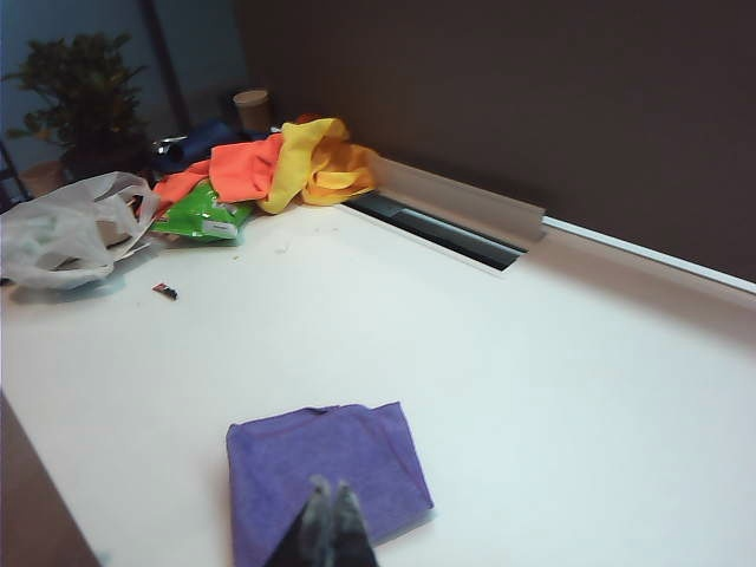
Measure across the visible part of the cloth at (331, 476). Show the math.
True span ≈ 17.3 cm
Endpoints: (232, 498), (417, 458)
Span in pixels = √((417 - 232)² + (498 - 458)²) = 189 px
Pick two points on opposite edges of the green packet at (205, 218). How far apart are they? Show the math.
True span ≈ 11.0 cm
Endpoints: (177, 203), (235, 235)
Span in pixels = √((235 - 177)² + (235 - 203)²) = 66 px
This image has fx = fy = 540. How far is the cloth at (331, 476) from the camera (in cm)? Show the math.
Depth = focal length · true span / span in pixels = 540 · 17.3 / 189 = 49.4 cm
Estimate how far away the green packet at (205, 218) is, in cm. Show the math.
Depth = focal length · true span / span in pixels = 540 · 11.0 / 66 = 90.0 cm
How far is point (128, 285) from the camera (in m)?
0.826
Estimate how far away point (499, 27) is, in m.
0.701
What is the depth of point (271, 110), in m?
1.188
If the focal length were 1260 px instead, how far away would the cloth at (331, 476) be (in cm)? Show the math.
Depth = focal length · true span / span in pixels = 1260 · 17.3 / 189 = 115.3 cm
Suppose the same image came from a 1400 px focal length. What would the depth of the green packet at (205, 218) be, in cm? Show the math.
Depth = focal length · true span / span in pixels = 1400 · 11.0 / 66 = 233.3 cm
